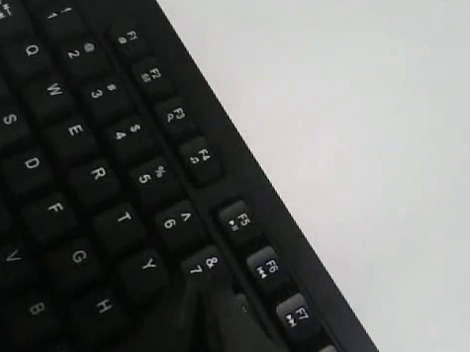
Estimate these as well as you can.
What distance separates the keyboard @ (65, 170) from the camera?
17.2 centimeters
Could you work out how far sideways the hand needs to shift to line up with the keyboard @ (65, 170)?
left by 4.5 centimeters
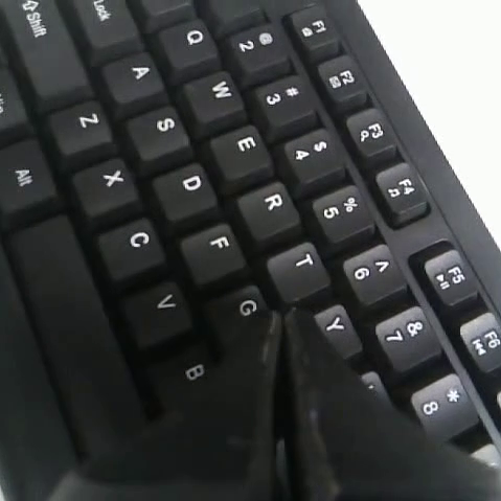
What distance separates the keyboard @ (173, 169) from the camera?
14.5 centimeters
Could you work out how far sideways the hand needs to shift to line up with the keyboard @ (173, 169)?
left by 3.0 centimeters
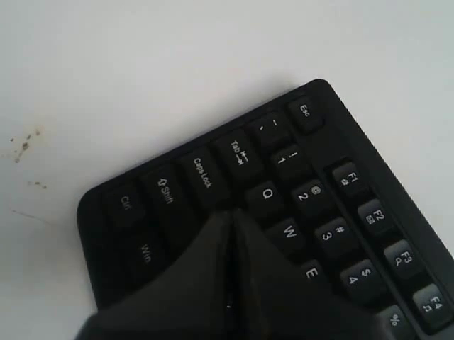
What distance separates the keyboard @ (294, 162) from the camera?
15.9 centimeters
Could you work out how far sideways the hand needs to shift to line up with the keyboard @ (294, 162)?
right by 3.0 centimeters
